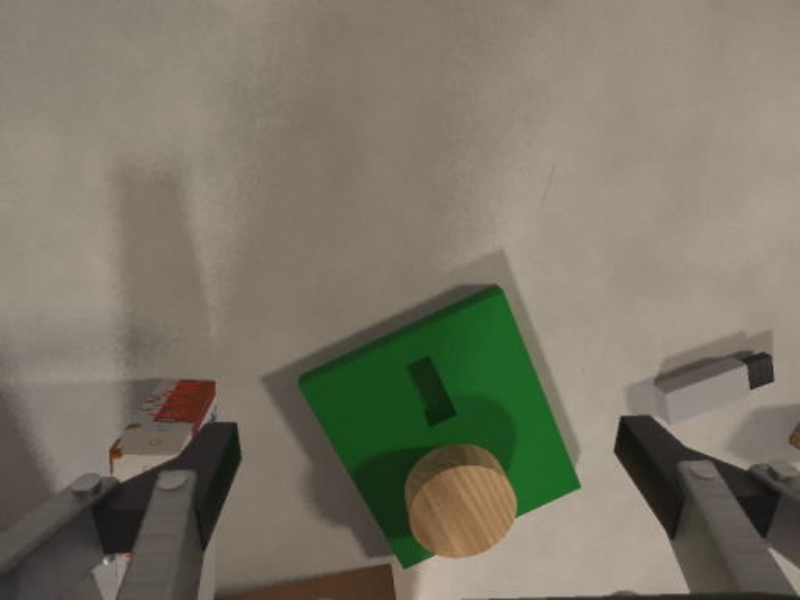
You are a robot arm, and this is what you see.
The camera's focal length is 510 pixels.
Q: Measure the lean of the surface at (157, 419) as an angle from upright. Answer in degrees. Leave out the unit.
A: 0
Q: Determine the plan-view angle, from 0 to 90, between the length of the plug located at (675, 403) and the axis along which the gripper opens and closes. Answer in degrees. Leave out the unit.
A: 18
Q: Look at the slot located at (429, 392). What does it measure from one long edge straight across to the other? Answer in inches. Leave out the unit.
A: 0.4
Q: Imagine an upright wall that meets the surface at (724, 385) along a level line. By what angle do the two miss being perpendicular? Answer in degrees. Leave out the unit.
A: 0
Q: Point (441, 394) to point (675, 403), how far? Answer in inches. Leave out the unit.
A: 3.6
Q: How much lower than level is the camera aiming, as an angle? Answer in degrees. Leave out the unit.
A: 72
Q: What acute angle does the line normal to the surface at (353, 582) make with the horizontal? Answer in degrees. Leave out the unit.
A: 0
